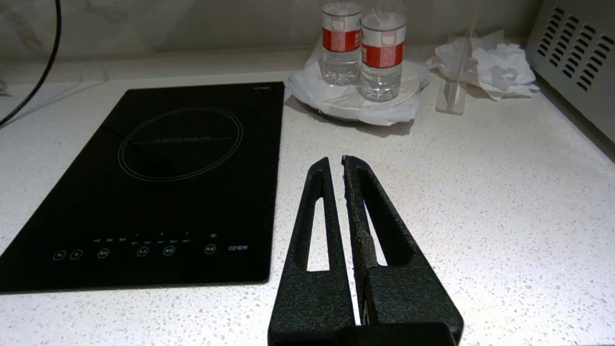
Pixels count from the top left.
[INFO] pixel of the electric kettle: not in view
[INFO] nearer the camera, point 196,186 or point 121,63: point 196,186
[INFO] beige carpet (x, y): not in view
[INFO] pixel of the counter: 503,223
